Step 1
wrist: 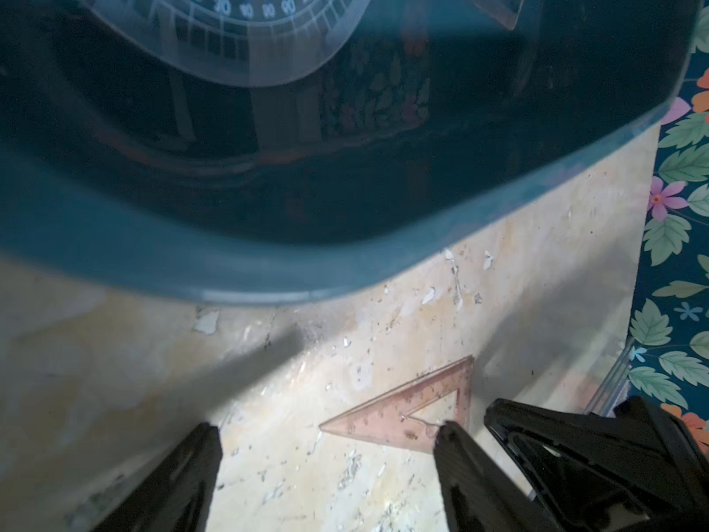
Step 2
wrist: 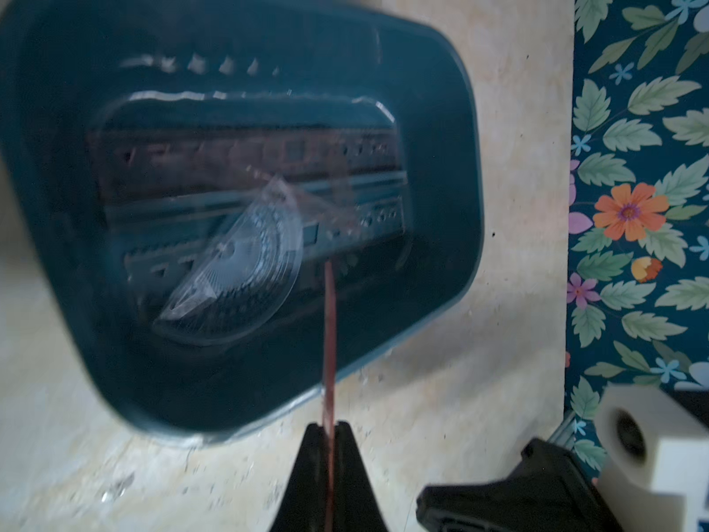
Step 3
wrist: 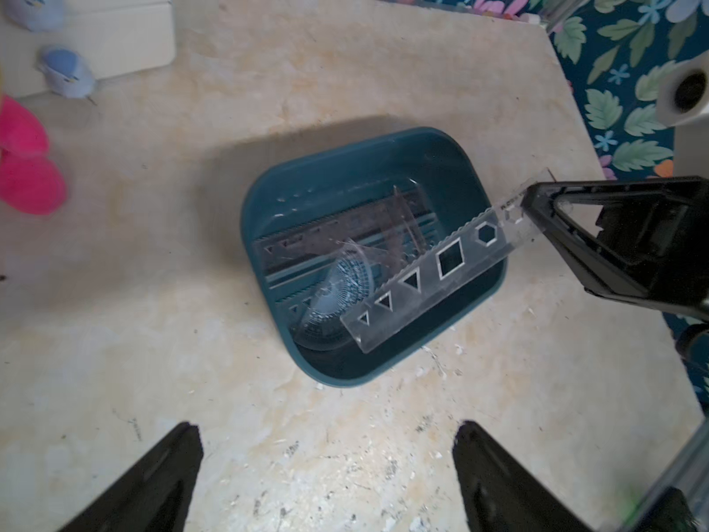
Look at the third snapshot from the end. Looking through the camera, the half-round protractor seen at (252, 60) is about 8.1 centimetres away.
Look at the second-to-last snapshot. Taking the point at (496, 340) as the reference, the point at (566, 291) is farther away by 19.8 centimetres.
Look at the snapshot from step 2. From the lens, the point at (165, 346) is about 15.0 centimetres away.
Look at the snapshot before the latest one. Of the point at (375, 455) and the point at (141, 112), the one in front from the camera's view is the point at (375, 455).
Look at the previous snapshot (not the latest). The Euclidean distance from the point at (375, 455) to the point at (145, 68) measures 17.6 centimetres.
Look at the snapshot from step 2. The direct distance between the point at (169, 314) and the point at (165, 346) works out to 1.6 centimetres.
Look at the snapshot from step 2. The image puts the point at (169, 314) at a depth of 15.1 centimetres.
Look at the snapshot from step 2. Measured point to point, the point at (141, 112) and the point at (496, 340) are 42.9 centimetres apart.
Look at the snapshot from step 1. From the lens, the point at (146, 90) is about 6.8 centimetres away.
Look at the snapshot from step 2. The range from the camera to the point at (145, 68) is 13.1 centimetres.
